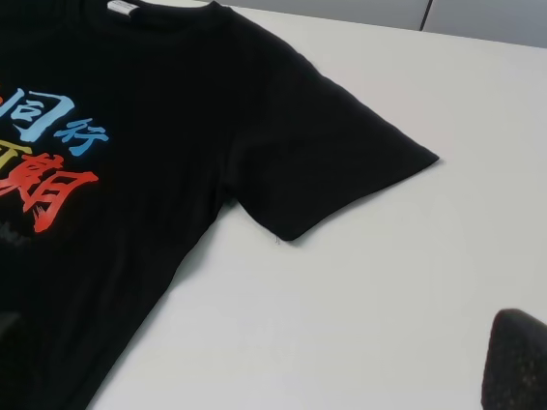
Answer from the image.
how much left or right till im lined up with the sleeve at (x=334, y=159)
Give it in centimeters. That's 8.8 centimeters right.
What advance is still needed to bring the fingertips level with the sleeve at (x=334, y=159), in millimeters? The sleeve at (x=334, y=159): 356 millimeters.
